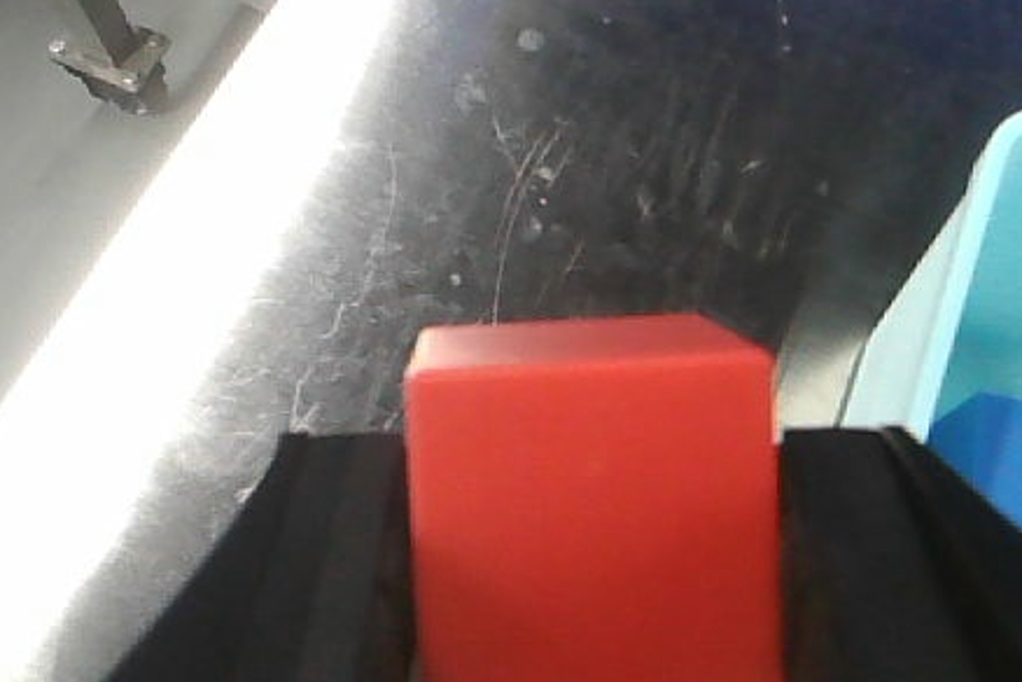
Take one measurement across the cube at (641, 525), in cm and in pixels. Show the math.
True span ≈ 3.3 cm
Opposite edges: (412, 539), (778, 517)
Span in the image = √((778 - 412)² + (539 - 517)²) = 367 px
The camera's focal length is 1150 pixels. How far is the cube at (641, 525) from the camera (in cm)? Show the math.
Depth = focal length × true span / span in the image = 1150 × 3.3 / 367 = 10.3 cm
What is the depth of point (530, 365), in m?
0.102
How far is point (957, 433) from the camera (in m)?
0.281
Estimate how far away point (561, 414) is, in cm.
10.1
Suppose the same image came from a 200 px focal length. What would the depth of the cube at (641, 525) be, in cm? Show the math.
Depth = focal length × true span / span in the image = 200 × 3.3 / 367 = 1.8 cm
